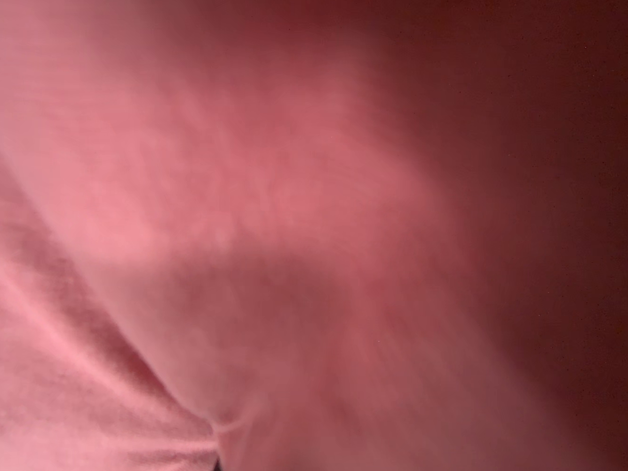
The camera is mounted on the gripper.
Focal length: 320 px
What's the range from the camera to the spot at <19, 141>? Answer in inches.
The spot at <19, 141> sits about 2.3 in away.
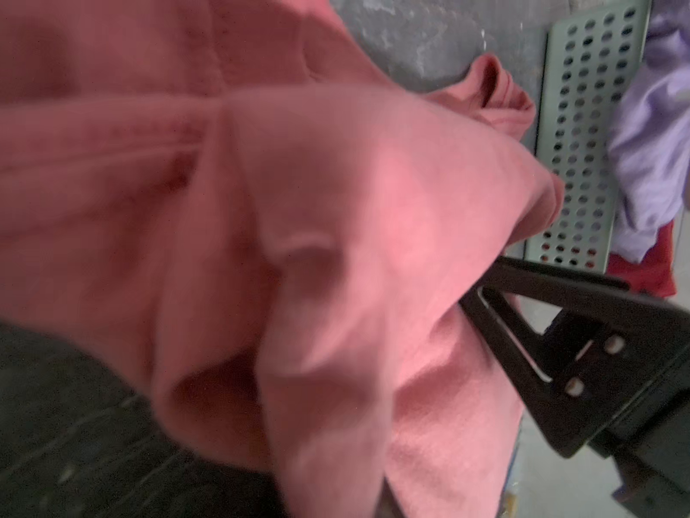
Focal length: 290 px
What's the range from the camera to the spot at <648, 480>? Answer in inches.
The spot at <648, 480> sits about 4.3 in away.
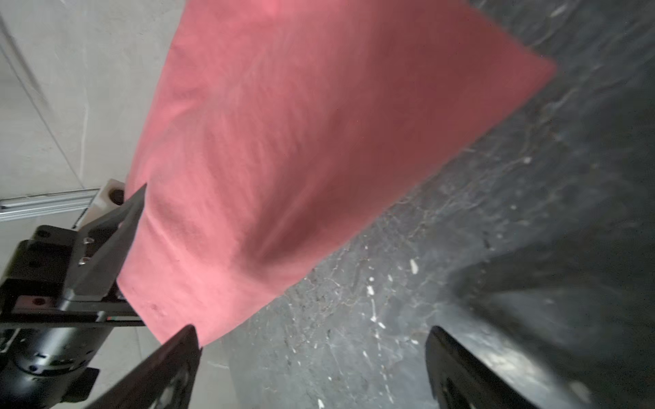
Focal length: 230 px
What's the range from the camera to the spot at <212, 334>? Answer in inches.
The spot at <212, 334> sits about 6.0 in away.
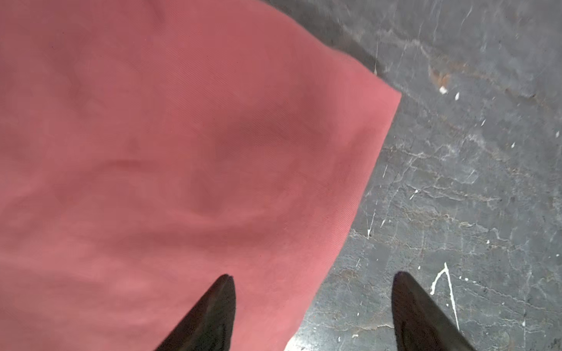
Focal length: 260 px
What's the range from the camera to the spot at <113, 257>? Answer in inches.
The spot at <113, 257> sits about 5.9 in away.
